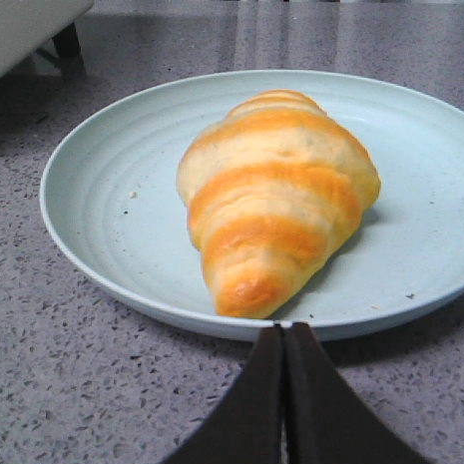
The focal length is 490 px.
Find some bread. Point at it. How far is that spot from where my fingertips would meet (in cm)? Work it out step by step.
Where the fingertips would meet: at (291, 361), depth: about 11.7 cm
Bread: at (275, 195), depth: about 17.5 cm
Forward = object depth - fingertip depth = 17.5 - 11.7 = 5.8 cm
Right of the fingertips: about -0.5 cm
Down from the fingertips: about -4.4 cm
Total distance = sqrt(forward^2 + right^2 + down^2) = sqrt(5.8^2 + (-0.5)^2 + (-4.4)^2) = 7.3 cm
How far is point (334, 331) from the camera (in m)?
0.146
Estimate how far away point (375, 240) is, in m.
0.209
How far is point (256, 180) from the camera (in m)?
0.178
